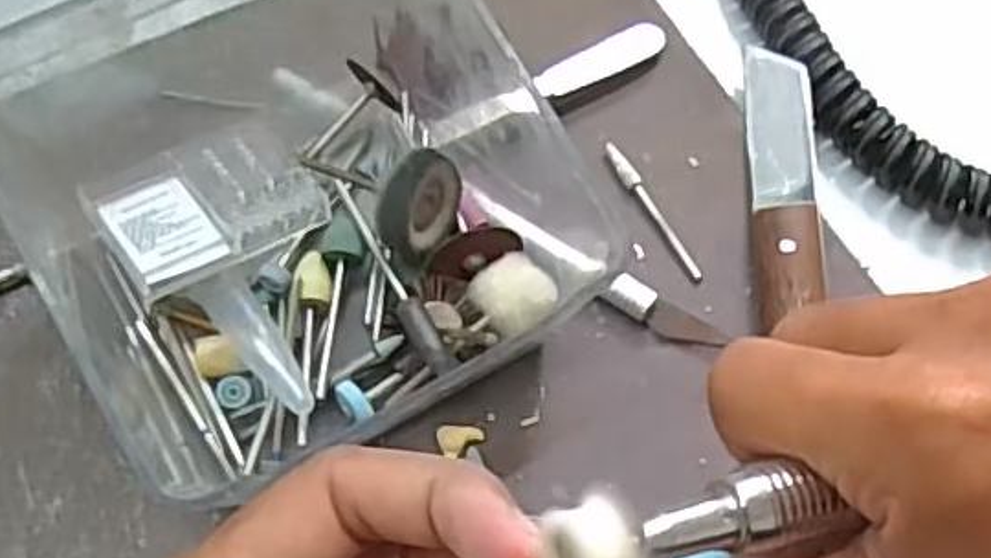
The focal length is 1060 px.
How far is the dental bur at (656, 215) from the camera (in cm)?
26.8
